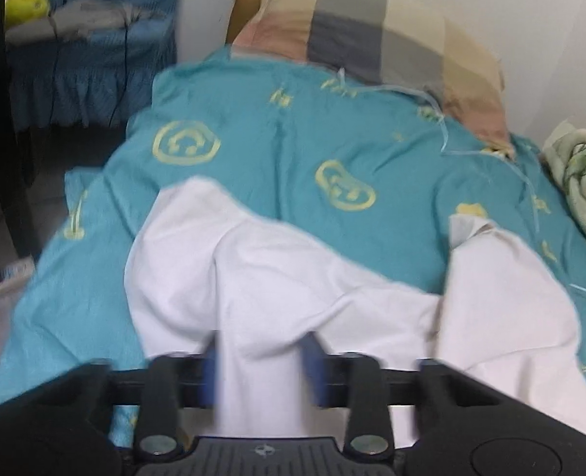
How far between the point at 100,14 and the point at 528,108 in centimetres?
147.7

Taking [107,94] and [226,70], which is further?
[107,94]

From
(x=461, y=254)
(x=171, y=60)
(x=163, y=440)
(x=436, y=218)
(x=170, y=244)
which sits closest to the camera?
(x=163, y=440)

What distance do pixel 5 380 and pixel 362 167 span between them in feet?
1.49

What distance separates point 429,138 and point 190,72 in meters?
0.46

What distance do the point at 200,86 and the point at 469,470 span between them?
604 millimetres

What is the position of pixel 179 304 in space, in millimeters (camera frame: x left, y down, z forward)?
(67, 39, 203)

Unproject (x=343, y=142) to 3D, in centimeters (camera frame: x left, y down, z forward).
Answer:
(-7.4, -13.7, 50.8)

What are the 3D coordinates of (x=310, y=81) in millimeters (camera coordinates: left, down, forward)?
(-39, -310, 672)

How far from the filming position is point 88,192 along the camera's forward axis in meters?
0.30

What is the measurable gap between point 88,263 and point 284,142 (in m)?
0.29

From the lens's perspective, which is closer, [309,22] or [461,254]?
[461,254]

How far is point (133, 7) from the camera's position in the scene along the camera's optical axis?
2.636 ft

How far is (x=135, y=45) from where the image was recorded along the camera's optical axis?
68.7 centimetres

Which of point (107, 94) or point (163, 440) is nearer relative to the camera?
point (163, 440)

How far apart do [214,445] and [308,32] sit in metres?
0.89

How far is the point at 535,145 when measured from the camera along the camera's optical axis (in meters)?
0.95

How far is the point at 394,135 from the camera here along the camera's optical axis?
58.1cm

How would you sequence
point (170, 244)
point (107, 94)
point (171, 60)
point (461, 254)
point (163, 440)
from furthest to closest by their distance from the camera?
point (171, 60) → point (107, 94) → point (461, 254) → point (170, 244) → point (163, 440)

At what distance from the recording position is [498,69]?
3.128 ft

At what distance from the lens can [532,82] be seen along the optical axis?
42.36 inches

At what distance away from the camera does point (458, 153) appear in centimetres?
63.4

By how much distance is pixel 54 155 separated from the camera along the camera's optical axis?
3.090ft
